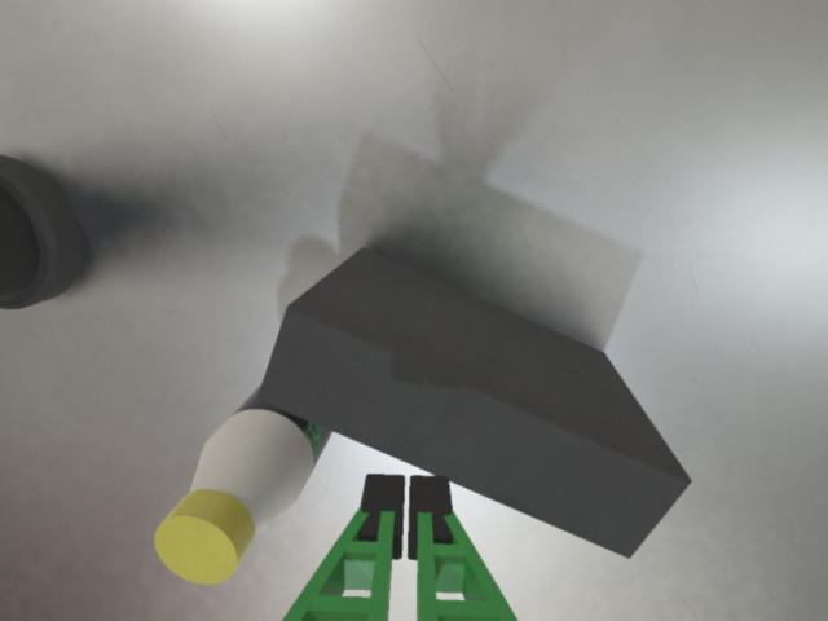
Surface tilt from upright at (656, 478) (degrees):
89 degrees
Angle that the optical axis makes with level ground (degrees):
70 degrees
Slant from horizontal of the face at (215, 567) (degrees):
0 degrees
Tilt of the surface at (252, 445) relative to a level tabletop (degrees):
70 degrees
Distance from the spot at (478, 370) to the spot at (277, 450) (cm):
8.8 centimeters
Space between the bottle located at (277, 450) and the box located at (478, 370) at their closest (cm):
2.4 centimeters
